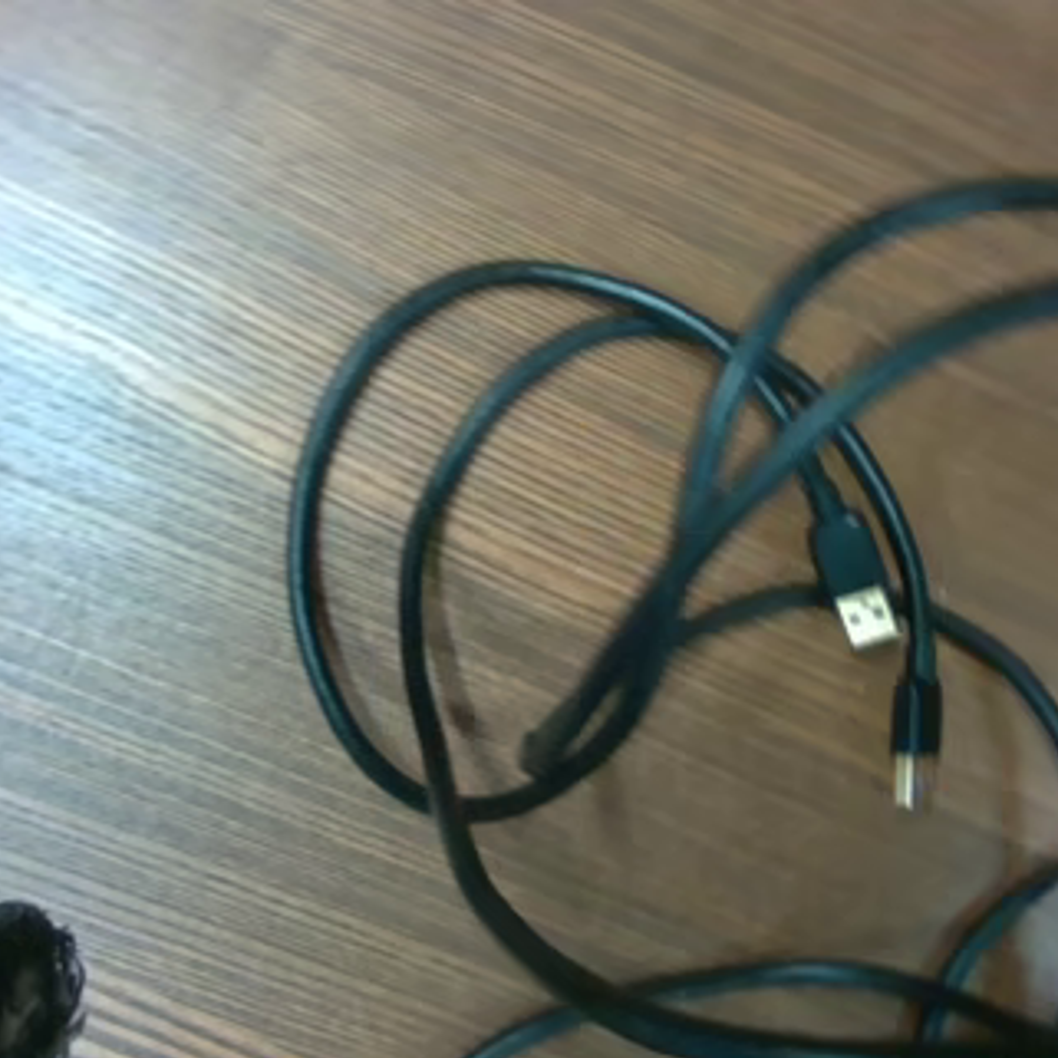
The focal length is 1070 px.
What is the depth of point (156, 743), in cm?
24.8
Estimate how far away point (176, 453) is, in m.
0.253
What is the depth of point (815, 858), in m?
0.265
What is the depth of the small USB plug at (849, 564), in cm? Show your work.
Real span ≈ 3.2 cm
Opposite edges: (834, 518), (876, 643)
Apparent span = √((876 - 834)² + (643 - 518)²) = 132 px
Depth = focal length · real span / apparent span = 1070 · 3.2 / 132 = 25.9 cm
